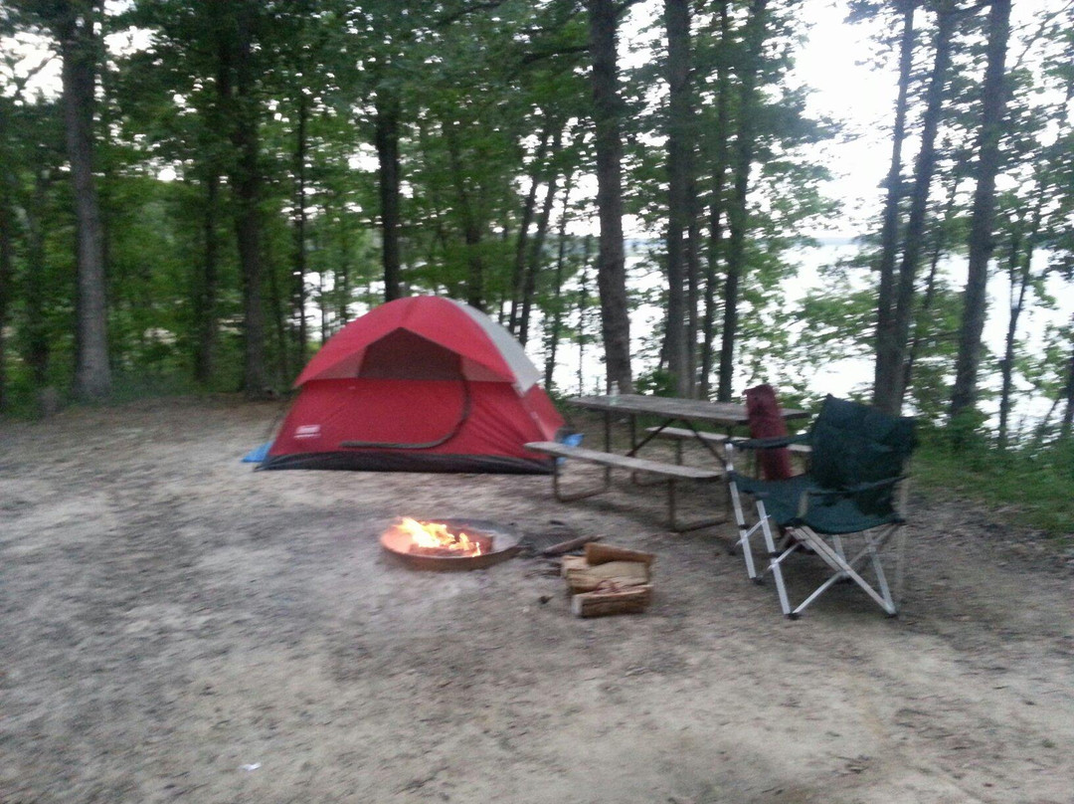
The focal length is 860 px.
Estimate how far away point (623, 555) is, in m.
4.69
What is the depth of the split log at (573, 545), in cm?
530.9
